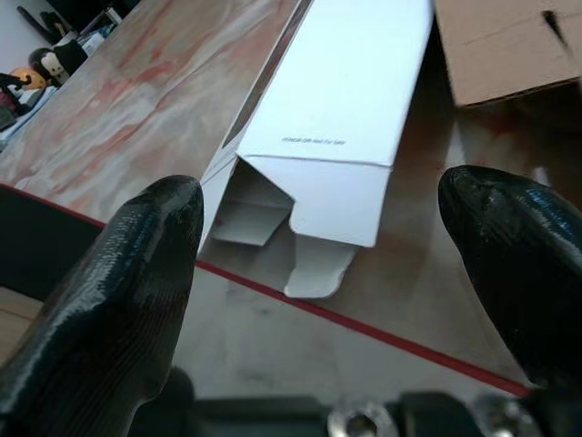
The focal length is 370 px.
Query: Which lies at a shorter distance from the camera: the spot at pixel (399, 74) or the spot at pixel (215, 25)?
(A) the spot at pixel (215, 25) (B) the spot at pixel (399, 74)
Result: B
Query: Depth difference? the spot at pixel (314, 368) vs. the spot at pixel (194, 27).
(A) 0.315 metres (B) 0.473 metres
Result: B
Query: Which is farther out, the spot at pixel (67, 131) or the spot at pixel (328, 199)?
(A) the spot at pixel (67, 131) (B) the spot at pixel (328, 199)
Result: A
